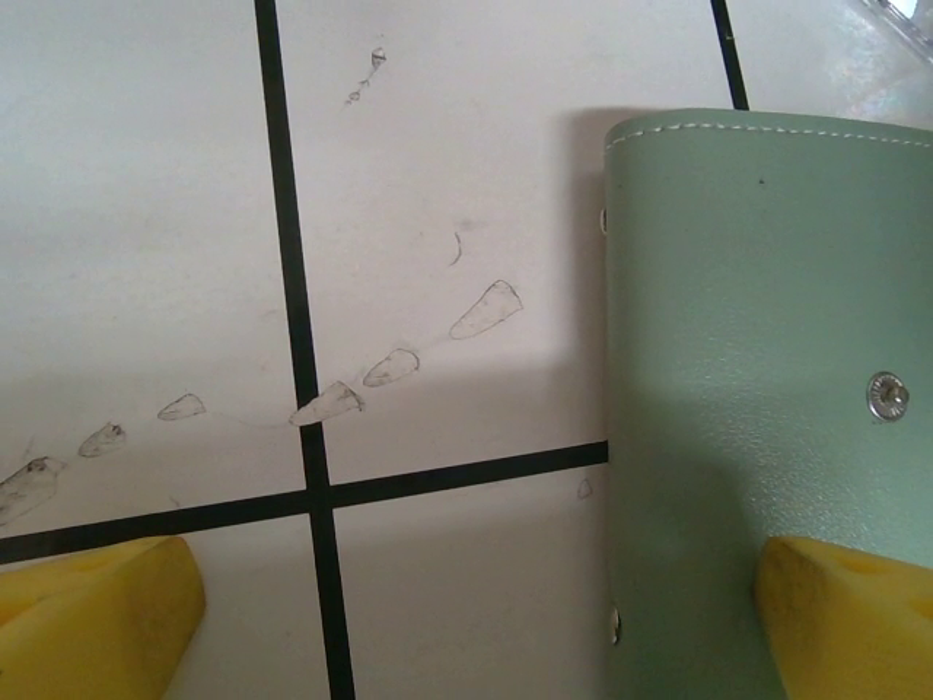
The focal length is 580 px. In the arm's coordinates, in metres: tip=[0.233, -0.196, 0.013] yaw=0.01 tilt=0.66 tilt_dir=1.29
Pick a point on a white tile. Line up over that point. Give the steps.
White tile: pixel (477, 586)
Going straight down, the gripper lands at: (462, 554)
Gap right in the image ≈ 0.003 m
Gap up in the image ≈ -0.006 m
Image right, in the arm's axes = (cos(yaw), sin(yaw)) = (cos(0.01), sin(0.01)) = (1.000, 0.010)
Image up, in the arm's axes = (-sin(yaw), cos(yaw)) = (-0.010, 1.000)
Move = gap right × image right + gap up × image up = 0.003 × (1.000, 0.010) + (-0.006) × (-0.010, 1.000) = (0.003, -0.006) m
New position = tip + move = (0.233, -0.196) + (0.003, -0.006) = (0.236, -0.202) m
Length of the move = √(0.003² + (-0.006)²) = 0.007 m
Lined up before moving (within 0.02 m)? 0.007 < 0.02, so yes
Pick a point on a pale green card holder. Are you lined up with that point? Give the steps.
Pale green card holder: pixel (768, 261)
Going straight down, the gripper lands at: (462, 554)
Gap right in the image ≈ 0.051 m
Gap up in the image ≈ 0.050 m
Image right, in the arm's axes = (cos(yaw), sin(yaw)) = (cos(0.01), sin(0.01)) = (1.000, 0.010)
Image up, in the arm's axes = (-sin(yaw), cos(yaw)) = (-0.010, 1.000)
Move = gap right × image right + gap up × image up = 0.051 × (1.000, 0.010) + 0.050 × (-0.010, 1.000) = (0.050, 0.051) m
New position = tip + move = (0.233, -0.196) + (0.050, 0.051) = (0.283, -0.145) m
Length of the move = √(0.050² + 0.051²) = 0.071 m
Lined up (within 0.02 m)? 0.071 ≥ 0.02, so no
